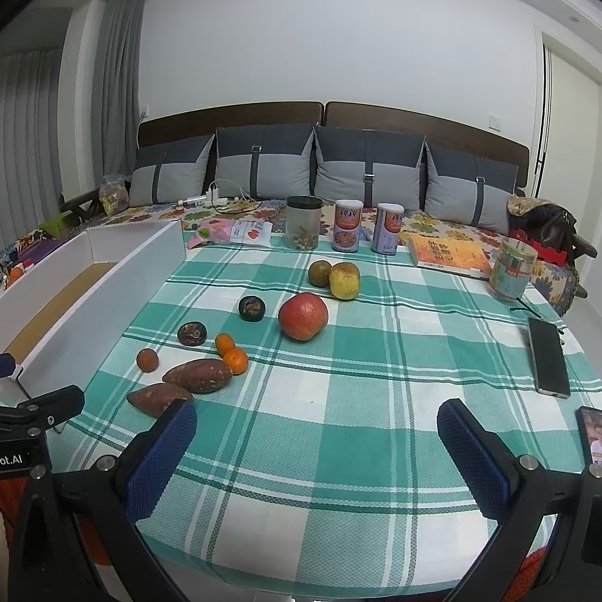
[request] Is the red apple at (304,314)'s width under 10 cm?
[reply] Yes.
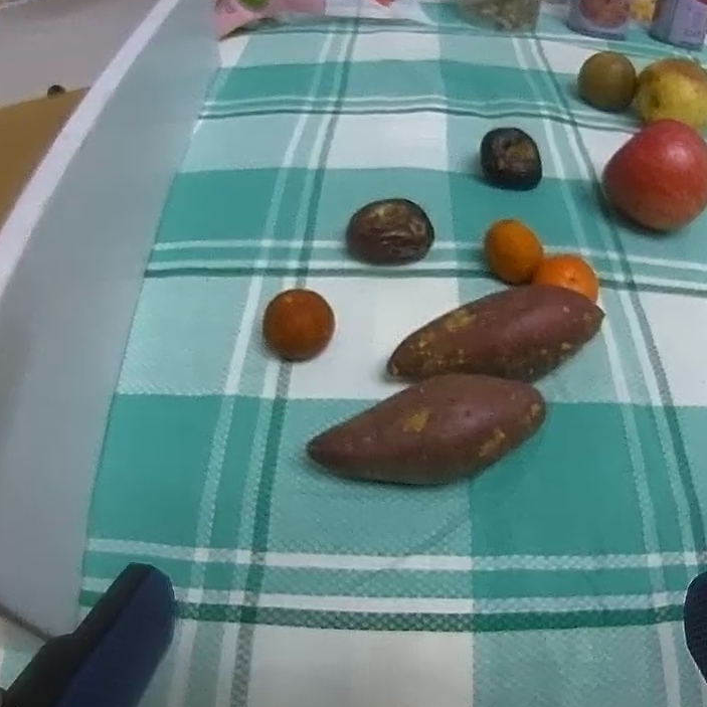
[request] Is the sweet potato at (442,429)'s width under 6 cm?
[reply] Yes.
